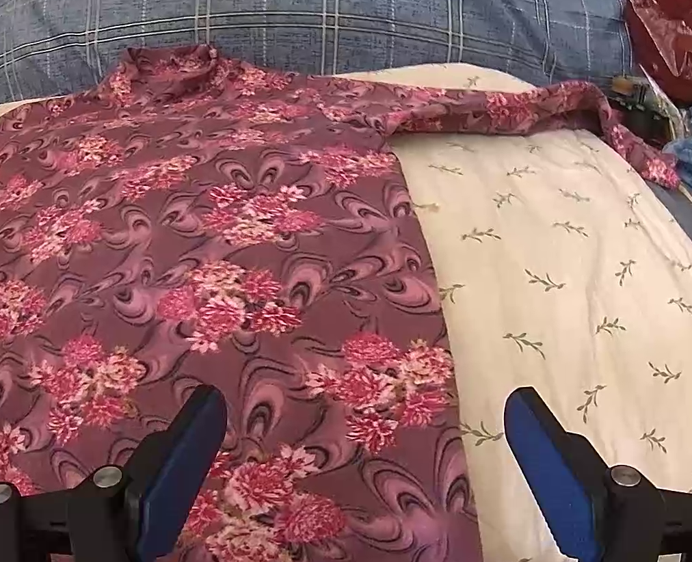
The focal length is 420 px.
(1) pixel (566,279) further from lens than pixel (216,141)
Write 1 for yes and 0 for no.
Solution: 0
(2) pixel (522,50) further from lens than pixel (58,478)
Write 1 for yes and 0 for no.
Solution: 1
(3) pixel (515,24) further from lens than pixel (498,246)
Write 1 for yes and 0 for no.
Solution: 1
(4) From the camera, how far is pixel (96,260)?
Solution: 22.5 centimeters
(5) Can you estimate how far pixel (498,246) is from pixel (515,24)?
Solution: 37.8 centimeters
